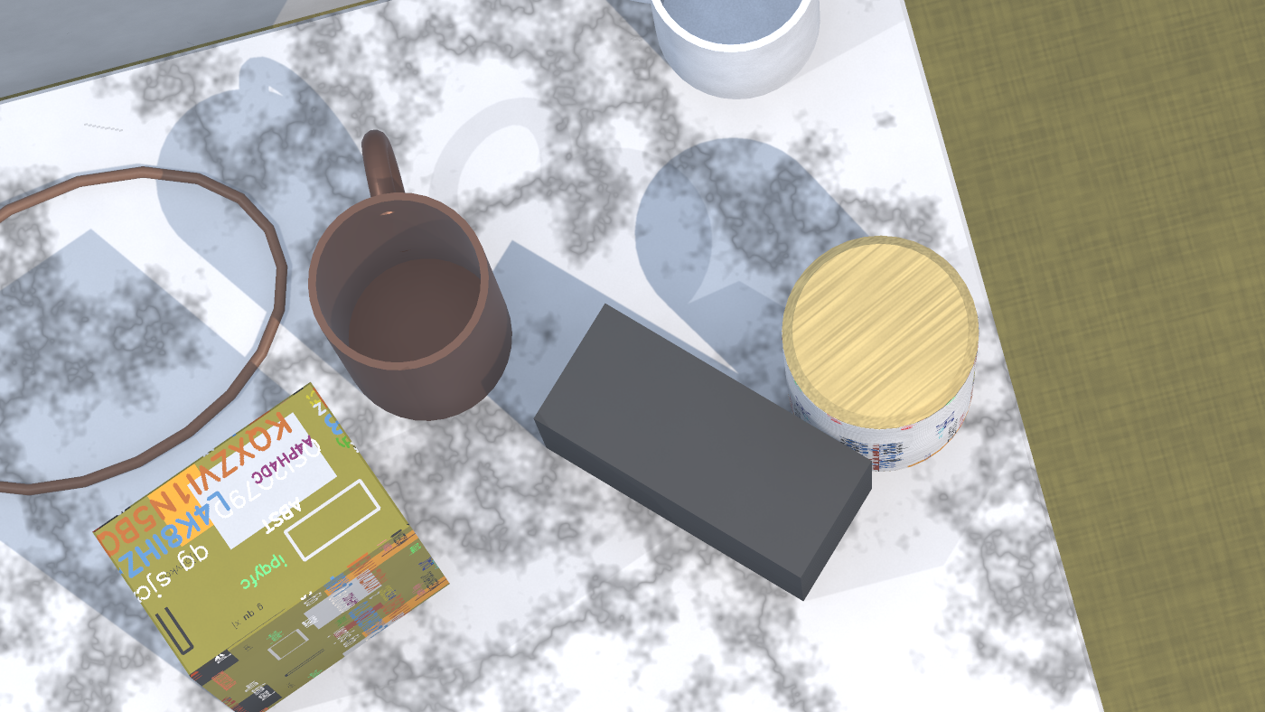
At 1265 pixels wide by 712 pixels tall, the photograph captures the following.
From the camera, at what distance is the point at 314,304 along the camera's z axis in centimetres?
174.0

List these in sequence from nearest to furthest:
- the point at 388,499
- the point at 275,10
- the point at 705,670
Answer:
the point at 388,499 < the point at 705,670 < the point at 275,10

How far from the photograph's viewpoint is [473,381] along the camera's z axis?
5.925 ft

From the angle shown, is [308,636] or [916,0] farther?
[916,0]

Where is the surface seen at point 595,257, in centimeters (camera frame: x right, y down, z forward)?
(-1.5, -4.0, 185.4)

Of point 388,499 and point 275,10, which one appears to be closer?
point 388,499

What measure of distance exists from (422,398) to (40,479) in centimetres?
16.7

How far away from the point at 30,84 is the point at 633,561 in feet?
3.647

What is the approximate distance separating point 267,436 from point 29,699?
0.212 m

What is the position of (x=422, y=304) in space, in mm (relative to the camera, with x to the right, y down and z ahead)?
(-84, -20, 1850)

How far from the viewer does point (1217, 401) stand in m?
2.785

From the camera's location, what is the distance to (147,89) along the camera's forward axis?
1.876 metres

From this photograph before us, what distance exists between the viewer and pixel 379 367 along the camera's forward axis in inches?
68.29

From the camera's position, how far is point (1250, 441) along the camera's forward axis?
278.0 cm

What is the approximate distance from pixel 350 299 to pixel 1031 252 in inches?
40.78

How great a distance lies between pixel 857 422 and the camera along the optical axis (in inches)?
68.01

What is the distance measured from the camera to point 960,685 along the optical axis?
1815 millimetres
